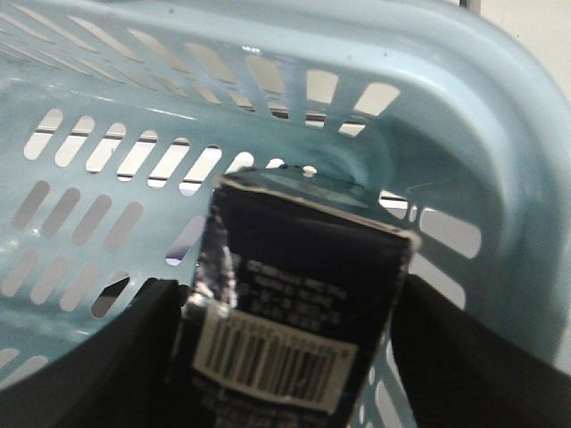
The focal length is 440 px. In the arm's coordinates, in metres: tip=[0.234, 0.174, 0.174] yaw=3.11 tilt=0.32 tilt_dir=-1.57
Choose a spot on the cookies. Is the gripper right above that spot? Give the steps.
Cookies: pixel (294, 284)
Spot straight below the gripper: (285, 310)
Offset right in the image: about 0.002 m
Offset up in the image: about 0.015 m
Image right, in the arm's axes = (cos(yaw), sin(yaw)) = (cos(3.11), sin(3.11)) = (-1.000, 0.032)
Image up, in the arm's axes = (-sin(yaw), cos(yaw)) = (-0.032, -1.000)
Move = offset right * image right + offset up * image up = 0.002 * (-1.000, 0.032) + 0.015 * (-0.032, -1.000) = (-0.002, -0.015) m
New position = tip + move = (0.234, 0.174) + (-0.002, -0.015) = (0.232, 0.159) m
Distance to move = sqrt((-0.002)^2 + (-0.015)^2) = 0.015 m
Lined up (within 0.02 m)? 0.015 < 0.02, so yes
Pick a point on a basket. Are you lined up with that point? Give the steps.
Basket: pixel (465, 116)
Spot straight below the gripper: (285, 310)
Offset right in the image: about 0.039 m
Offset up in the image: about 0.050 m
Image right, in the arm's axes = (cos(yaw), sin(yaw)) = (cos(3.11), sin(3.11)) = (-1.000, 0.032)
Image up, in the arm's axes = (-sin(yaw), cos(yaw)) = (-0.032, -1.000)
Move = offset right * image right + offset up * image up = 0.039 * (-1.000, 0.032) + 0.050 * (-0.032, -1.000) = (-0.041, -0.049) m
New position = tip + move = (0.234, 0.174) + (-0.041, -0.049) = (0.193, 0.125) m
Distance to move = sqrt((-0.041)^2 + (-0.049)^2) = 0.064 m
Lined up (within 0.02 m)? 0.064 >= 0.02, so no
